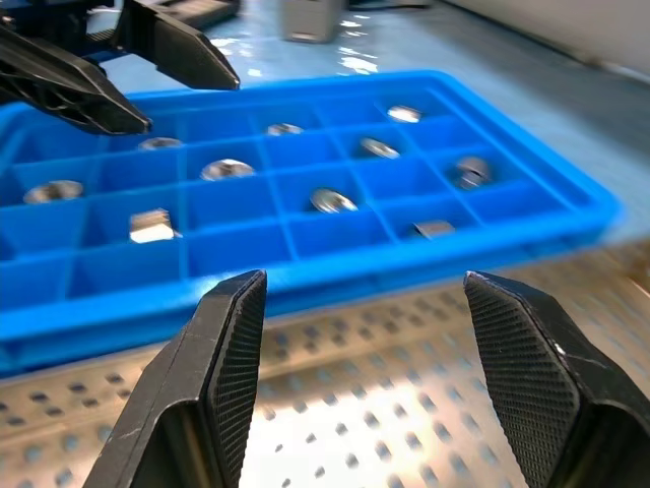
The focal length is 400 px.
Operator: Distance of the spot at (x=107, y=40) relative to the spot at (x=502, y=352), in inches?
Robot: around 8.8 inches
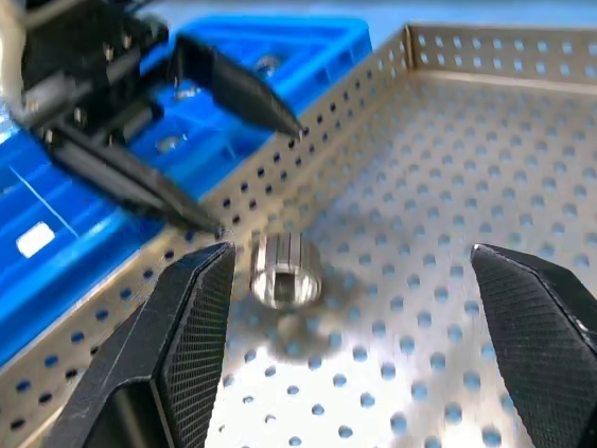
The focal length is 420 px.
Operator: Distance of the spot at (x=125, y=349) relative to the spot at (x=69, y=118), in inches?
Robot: around 5.3 inches
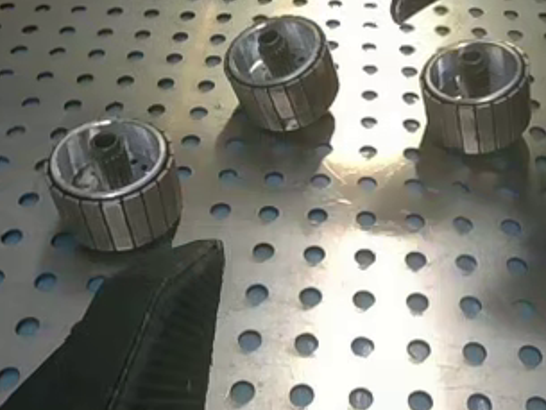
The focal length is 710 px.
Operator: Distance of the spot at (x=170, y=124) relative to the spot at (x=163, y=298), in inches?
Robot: around 6.7 inches
